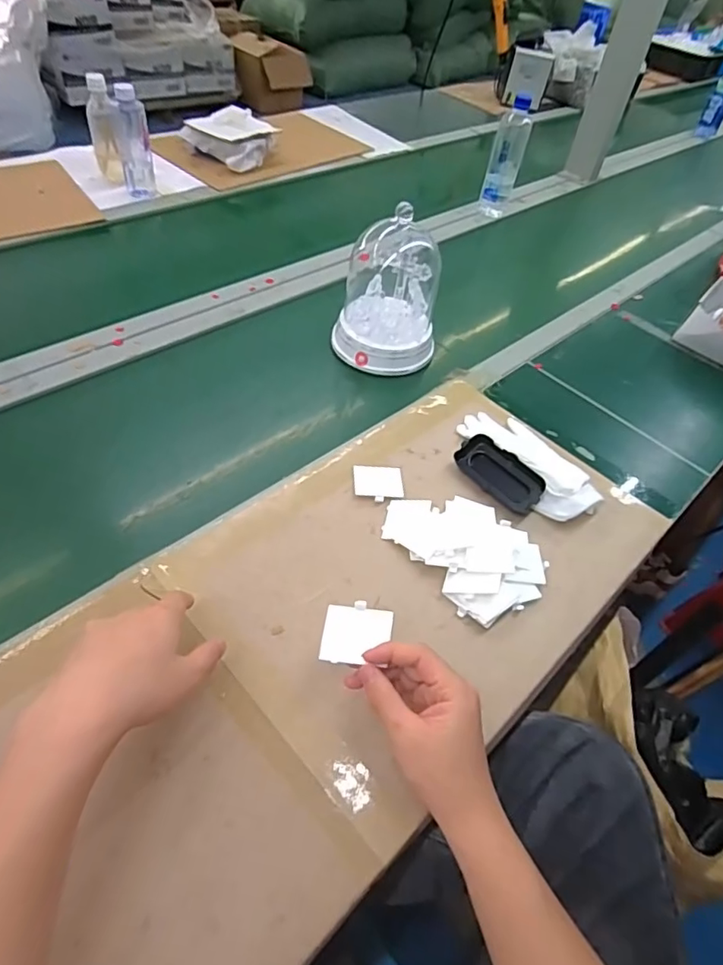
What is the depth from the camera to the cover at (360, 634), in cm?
44.2
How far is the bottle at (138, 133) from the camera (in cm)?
101.8
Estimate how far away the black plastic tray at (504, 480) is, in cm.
64.7
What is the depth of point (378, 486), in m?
0.63
